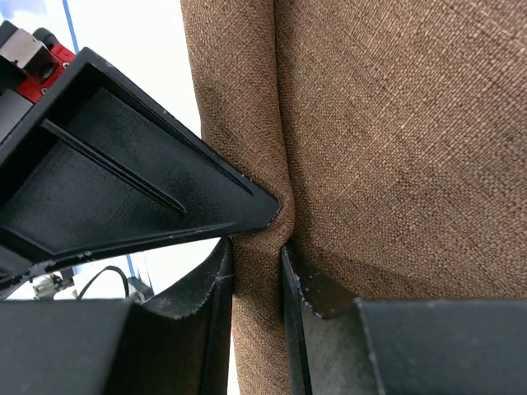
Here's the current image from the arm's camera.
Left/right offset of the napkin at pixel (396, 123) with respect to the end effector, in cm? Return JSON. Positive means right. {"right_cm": 4.3}
